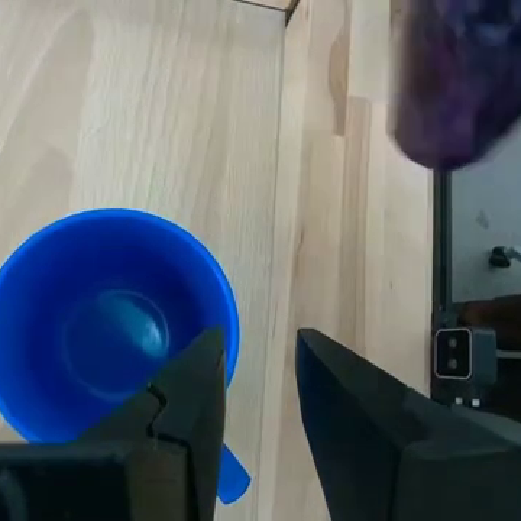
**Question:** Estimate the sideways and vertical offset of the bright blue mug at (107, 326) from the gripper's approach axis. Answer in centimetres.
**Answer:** Left by 6.8 centimetres / down by 5.6 centimetres.

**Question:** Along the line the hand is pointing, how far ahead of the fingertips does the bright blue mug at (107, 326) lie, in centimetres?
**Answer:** About 11.8 centimetres.

